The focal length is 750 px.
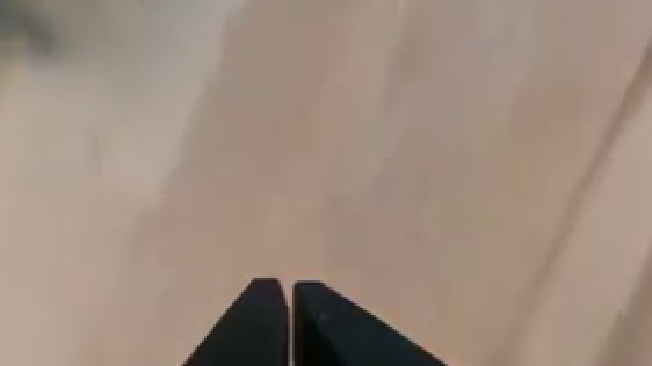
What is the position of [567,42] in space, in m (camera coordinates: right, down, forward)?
(0.116, -0.069, 0.388)

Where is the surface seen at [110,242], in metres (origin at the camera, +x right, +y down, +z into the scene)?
(-0.109, 0.030, 0.368)

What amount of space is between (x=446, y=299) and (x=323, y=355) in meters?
0.312

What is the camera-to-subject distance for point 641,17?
0.392 metres

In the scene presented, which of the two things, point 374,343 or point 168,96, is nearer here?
point 374,343

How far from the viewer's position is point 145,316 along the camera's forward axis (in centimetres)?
37.3

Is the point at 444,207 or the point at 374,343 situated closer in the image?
the point at 374,343

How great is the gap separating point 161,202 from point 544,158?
0.192 metres

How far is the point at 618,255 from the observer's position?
1.315 ft

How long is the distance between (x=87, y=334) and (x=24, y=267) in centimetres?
4.7

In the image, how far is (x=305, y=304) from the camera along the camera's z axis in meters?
0.098

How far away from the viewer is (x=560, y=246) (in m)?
0.397

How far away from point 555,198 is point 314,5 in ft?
0.505

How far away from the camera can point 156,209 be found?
0.369 metres

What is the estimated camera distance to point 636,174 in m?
0.398

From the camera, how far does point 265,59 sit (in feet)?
1.215

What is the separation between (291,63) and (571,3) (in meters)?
0.141

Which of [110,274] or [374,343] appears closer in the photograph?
[374,343]

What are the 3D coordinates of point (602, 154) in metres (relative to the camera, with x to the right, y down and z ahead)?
(0.135, -0.015, 0.395)

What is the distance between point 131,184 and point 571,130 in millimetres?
221

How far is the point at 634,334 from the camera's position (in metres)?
0.405
